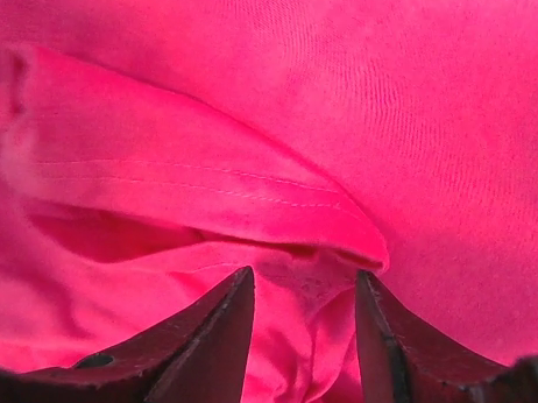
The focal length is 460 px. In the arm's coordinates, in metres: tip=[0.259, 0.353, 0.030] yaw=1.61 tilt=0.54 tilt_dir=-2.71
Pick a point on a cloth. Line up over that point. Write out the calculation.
Cloth: at (447, 120)
Where the gripper would land: (308, 268)
Error right in the picture ~ 0.041 m
Error up in the picture ~ 0.050 m
Picture right, in the arm's axes = (cos(yaw), sin(yaw)) = (cos(1.61), sin(1.61)) = (-0.039, 0.999)
Picture up, in the arm's axes = (-sin(yaw), cos(yaw)) = (-0.999, -0.039)
Move = error right * picture right + error up * picture up = 0.041 * (-0.039, 0.999) + 0.050 * (-0.999, -0.039) = (-0.052, 0.039) m
New position = tip + move = (0.259, 0.353) + (-0.052, 0.039) = (0.207, 0.392) m
Distance to move = sqrt((-0.052)**2 + 0.039**2) = 0.065 m
Lined up before the move (within 0.02 m)? 0.065 >= 0.02, so no
